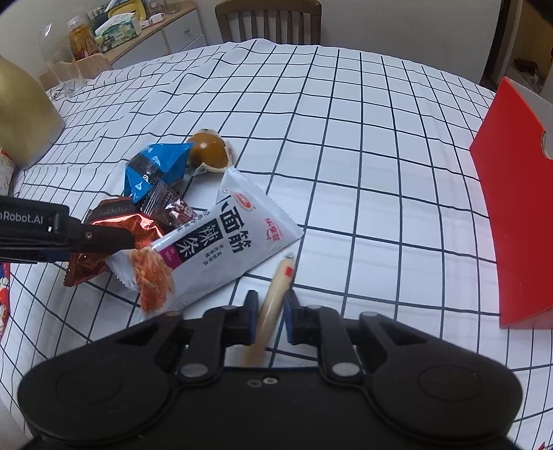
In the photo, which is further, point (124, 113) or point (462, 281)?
point (124, 113)

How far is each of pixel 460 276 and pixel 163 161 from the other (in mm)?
250

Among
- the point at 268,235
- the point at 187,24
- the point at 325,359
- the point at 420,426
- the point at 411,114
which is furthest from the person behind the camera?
the point at 187,24

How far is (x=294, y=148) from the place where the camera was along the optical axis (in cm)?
23.6

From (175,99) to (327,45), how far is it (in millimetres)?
874

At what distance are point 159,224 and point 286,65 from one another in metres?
0.311

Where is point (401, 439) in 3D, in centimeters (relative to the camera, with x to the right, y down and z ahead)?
(2.5, 3.9, 3.3)

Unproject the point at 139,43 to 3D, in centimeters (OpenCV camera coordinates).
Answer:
(-39.1, -56.9, 52.7)

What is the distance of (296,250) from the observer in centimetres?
18.6

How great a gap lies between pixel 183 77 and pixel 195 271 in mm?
328

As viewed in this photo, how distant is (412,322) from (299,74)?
33.2 cm

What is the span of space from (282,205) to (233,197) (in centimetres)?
5.9

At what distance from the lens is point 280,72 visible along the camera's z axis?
315 millimetres

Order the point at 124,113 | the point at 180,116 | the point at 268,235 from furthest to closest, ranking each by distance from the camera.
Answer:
1. the point at 124,113
2. the point at 180,116
3. the point at 268,235

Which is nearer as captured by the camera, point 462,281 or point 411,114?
point 462,281

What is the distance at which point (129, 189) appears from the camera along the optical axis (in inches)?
7.26

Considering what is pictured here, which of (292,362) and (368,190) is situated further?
(368,190)

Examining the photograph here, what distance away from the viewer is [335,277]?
17.3cm

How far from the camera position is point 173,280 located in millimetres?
142

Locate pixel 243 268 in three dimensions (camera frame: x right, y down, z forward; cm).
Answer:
(-1.9, 2.2, 17.4)

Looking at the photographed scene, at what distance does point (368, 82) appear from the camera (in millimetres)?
291

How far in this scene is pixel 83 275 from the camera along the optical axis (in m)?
0.151

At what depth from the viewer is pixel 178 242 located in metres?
0.139
